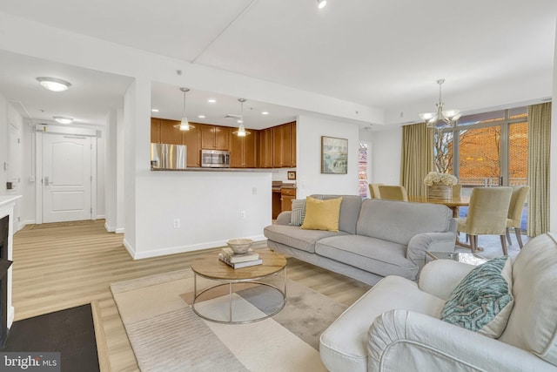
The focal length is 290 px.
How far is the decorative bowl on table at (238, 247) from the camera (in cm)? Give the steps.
Endpoints: (226, 243), (253, 242)
True size ≈ 20.9 cm
Size in the image = √((253 - 226)² + (243 - 242)²) = 27 px
Depth = focal length · true size / size in the image = 290 · 20.9 / 27 = 224.5 cm
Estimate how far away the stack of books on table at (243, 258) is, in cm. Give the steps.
Endpoints: (218, 257), (262, 261)
True size ≈ 34.5 cm
Size in the image = √((262 - 218)² + (261 - 257)²) = 44 px
Depth = focal length · true size / size in the image = 290 · 34.5 / 44 = 227.4 cm
